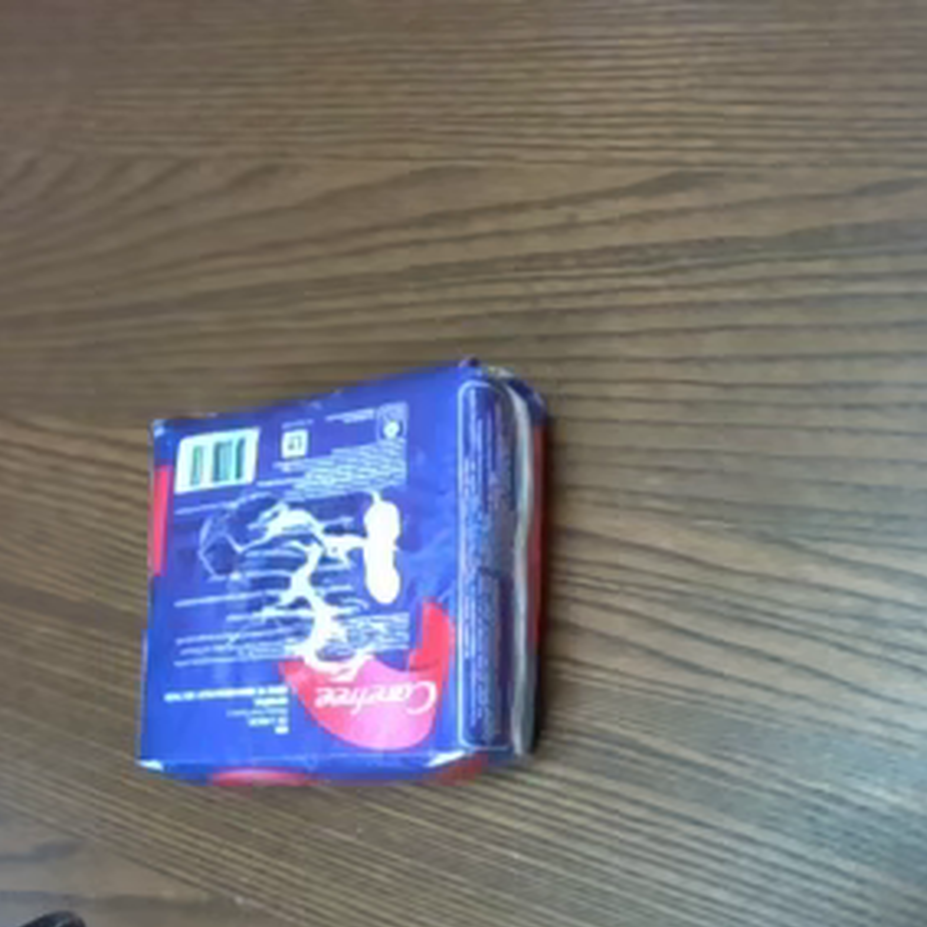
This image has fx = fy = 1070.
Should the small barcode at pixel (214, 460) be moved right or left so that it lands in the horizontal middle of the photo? Right
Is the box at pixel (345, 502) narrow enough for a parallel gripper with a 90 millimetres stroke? No
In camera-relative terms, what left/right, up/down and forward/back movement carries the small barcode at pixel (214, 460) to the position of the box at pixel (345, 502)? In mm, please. Right 49 millimetres, then down 16 millimetres, then back 25 millimetres
